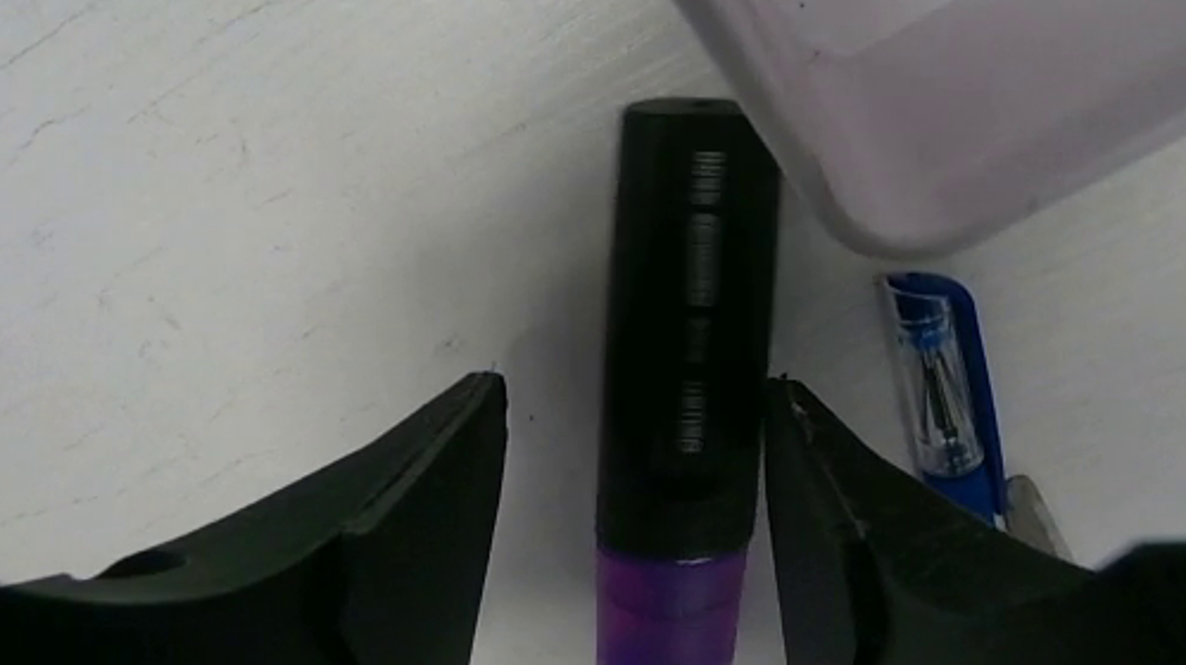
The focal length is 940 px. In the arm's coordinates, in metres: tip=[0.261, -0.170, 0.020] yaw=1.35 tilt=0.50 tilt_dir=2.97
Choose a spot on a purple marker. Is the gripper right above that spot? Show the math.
Purple marker: at (695, 212)
Where the gripper would land: (630, 398)
Gap right in the image ≈ 0.010 m
Gap up in the image ≈ 0.032 m
Image right, in the arm's axes = (cos(yaw), sin(yaw)) = (cos(1.35), sin(1.35)) = (0.219, 0.976)
Image up, in the arm's axes = (-sin(yaw), cos(yaw)) = (-0.976, 0.219)
Move = gap right × image right + gap up × image up = 0.010 × (0.219, 0.976) + 0.032 × (-0.976, 0.219) = (-0.029, 0.017) m
Target = tip + move = (0.261, -0.170) + (-0.029, 0.017) = (0.232, -0.153) m
Distance to move = √((-0.029)² + 0.017²) = 0.034 m
Lined up (within 0.02 m)? 0.034 ≥ 0.02, so no
